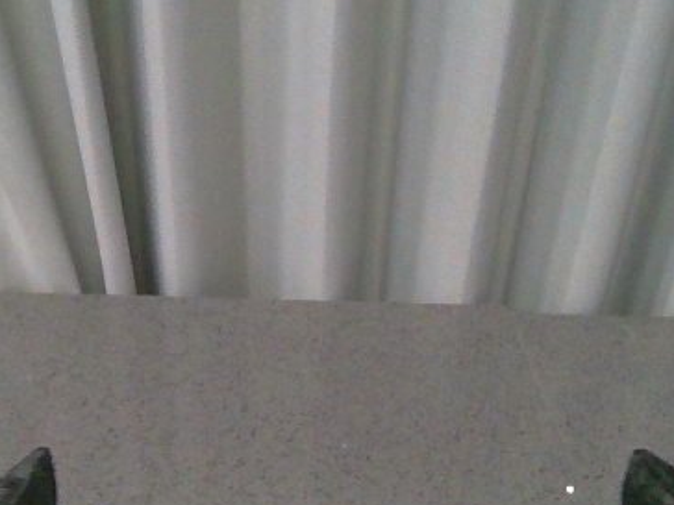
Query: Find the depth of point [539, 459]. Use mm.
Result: 519 mm
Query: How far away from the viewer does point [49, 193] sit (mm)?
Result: 654 mm
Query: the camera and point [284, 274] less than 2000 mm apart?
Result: yes
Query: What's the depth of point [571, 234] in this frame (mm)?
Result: 705 mm
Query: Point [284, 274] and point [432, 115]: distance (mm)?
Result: 207 mm
